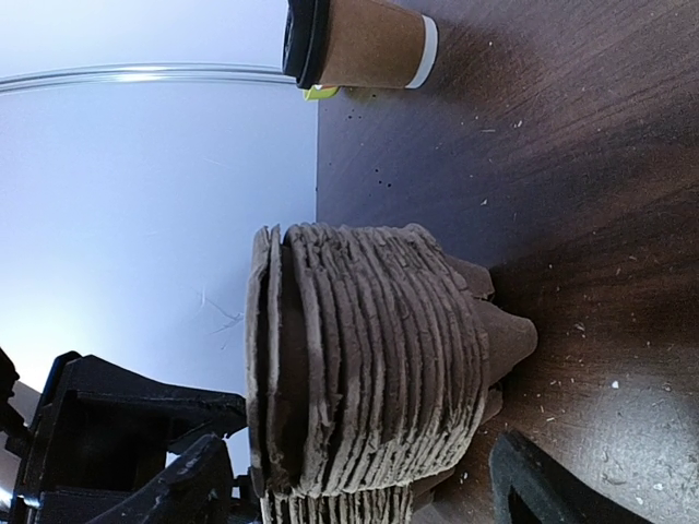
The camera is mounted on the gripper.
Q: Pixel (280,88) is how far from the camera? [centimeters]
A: 74.6
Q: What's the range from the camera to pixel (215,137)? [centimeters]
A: 69.7
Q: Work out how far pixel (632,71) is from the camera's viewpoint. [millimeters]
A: 95
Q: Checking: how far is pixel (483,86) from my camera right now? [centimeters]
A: 18.7
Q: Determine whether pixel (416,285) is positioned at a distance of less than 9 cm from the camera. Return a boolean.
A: false
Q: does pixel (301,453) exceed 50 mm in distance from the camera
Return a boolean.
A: true
